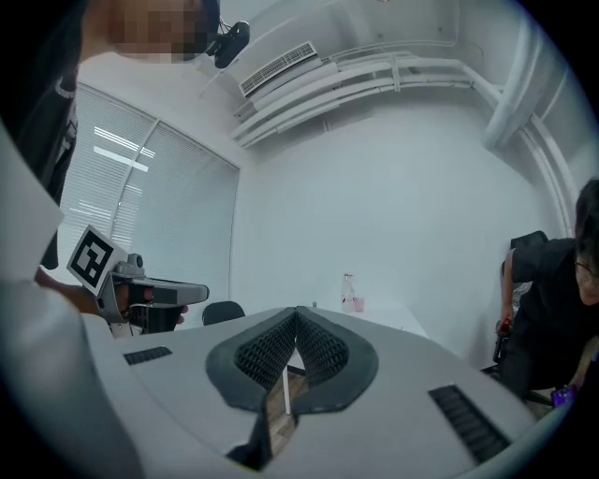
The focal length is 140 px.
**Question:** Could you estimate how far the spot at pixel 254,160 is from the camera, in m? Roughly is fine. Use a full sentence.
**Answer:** From the viewpoint of this photo, the spot at pixel 254,160 is 1.90 m away.

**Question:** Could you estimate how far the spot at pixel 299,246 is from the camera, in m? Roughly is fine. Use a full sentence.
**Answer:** From the viewpoint of this photo, the spot at pixel 299,246 is 1.37 m away.

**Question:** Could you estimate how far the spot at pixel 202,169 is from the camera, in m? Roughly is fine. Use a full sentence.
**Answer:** From the viewpoint of this photo, the spot at pixel 202,169 is 1.24 m away.

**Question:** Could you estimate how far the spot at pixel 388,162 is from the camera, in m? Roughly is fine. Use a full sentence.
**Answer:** From the viewpoint of this photo, the spot at pixel 388,162 is 1.08 m away.

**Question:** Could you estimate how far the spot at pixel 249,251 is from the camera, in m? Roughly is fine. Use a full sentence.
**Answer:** From the viewpoint of this photo, the spot at pixel 249,251 is 1.62 m away.

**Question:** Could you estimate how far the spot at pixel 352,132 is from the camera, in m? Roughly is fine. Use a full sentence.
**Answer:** From the viewpoint of this photo, the spot at pixel 352,132 is 1.31 m away.

